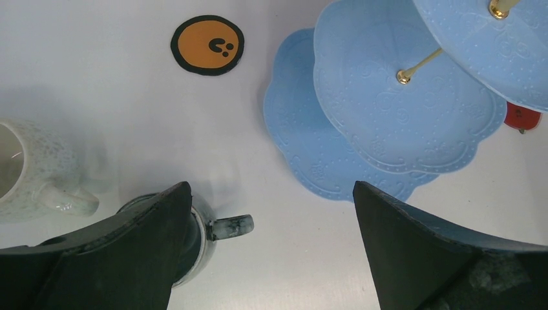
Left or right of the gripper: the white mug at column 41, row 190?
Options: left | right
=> left
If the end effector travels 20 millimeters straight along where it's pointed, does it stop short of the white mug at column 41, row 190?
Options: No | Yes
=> Yes
